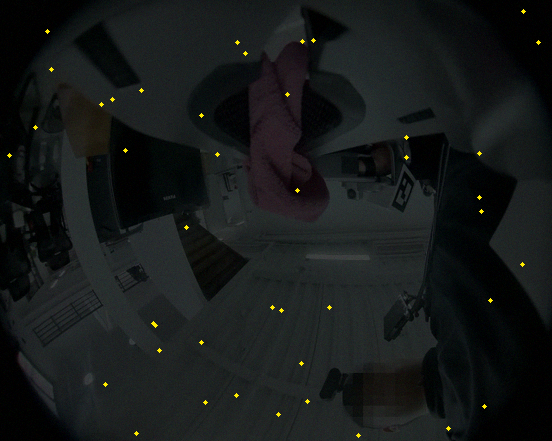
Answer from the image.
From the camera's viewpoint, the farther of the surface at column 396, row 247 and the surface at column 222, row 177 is the surface at column 222, row 177.
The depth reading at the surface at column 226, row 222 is 15.7 ft.
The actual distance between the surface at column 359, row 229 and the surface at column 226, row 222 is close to 14.6 ft.
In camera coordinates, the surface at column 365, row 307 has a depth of 5.0 ft.
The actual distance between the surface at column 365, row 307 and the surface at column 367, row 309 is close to 0.2 ft.
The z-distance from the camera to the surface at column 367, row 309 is 4.8 ft.
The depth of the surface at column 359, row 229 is 10.5 ft.
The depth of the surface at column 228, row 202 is 14.7 ft.
